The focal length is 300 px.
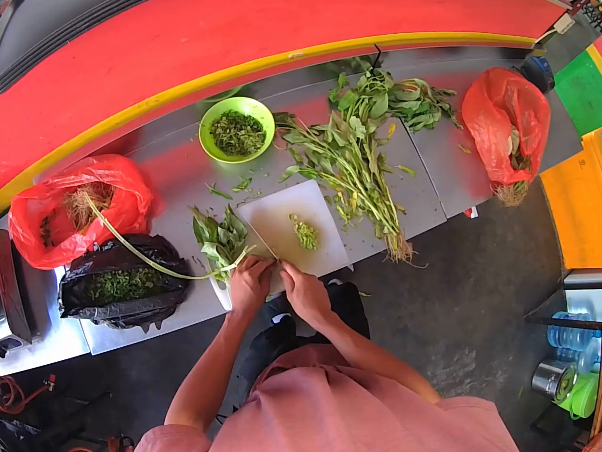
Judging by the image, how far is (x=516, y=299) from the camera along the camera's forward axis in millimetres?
1640

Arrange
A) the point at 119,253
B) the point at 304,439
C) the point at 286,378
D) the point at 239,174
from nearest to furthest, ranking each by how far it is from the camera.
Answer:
the point at 304,439, the point at 286,378, the point at 119,253, the point at 239,174

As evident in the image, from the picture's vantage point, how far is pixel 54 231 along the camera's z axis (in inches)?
23.41

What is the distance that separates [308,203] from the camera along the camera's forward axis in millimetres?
675

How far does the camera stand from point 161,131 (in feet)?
2.345

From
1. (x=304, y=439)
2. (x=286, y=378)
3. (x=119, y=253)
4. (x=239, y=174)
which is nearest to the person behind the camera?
(x=304, y=439)

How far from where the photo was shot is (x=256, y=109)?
67.4cm

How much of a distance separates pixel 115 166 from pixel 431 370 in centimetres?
181.5

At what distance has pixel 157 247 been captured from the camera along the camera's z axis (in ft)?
1.916

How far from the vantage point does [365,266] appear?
4.780ft

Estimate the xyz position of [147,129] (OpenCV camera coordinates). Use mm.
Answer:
(-409, -264, 689)

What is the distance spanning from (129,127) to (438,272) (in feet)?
5.338

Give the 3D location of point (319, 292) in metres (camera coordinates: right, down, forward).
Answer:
(0.037, 0.129, 0.564)

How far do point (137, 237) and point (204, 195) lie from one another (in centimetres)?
18.5

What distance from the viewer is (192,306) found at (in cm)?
62.1

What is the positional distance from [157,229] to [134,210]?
0.083 metres

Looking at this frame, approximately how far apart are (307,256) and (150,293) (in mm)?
361

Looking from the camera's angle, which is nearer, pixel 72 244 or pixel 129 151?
pixel 72 244

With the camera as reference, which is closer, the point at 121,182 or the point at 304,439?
the point at 304,439

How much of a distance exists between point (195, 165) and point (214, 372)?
1.575 ft

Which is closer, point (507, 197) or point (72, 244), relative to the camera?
point (72, 244)

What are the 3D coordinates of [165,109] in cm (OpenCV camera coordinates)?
(-37.0, -32.7, 71.0)

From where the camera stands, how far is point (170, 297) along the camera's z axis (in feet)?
1.873
